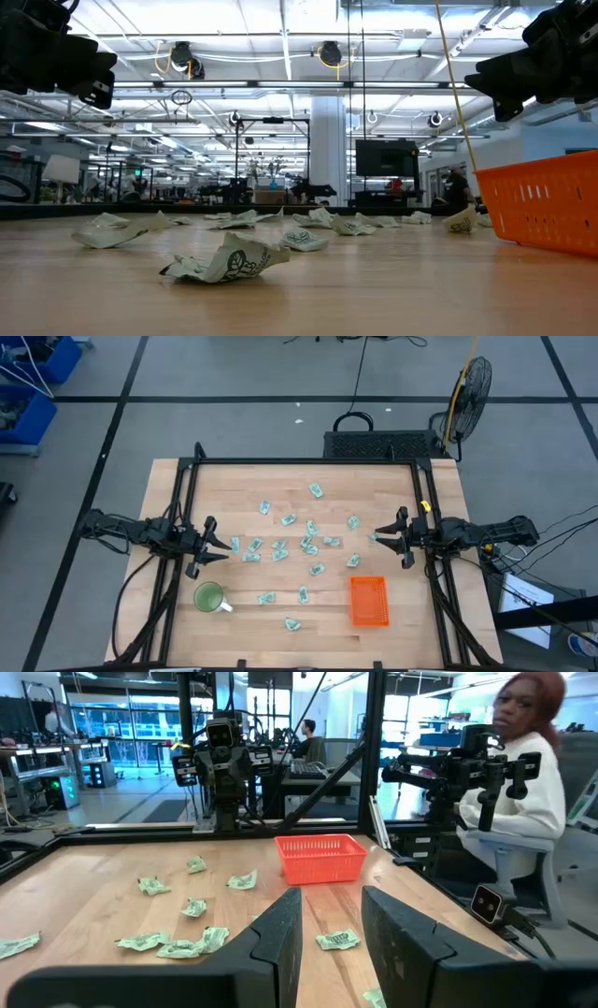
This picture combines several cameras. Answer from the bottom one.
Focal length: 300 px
The width of the orange tray @ 321,859 is 14.6 centimetres.
The distance between the lens and the orange tray @ 321,859 is 51.4 centimetres.
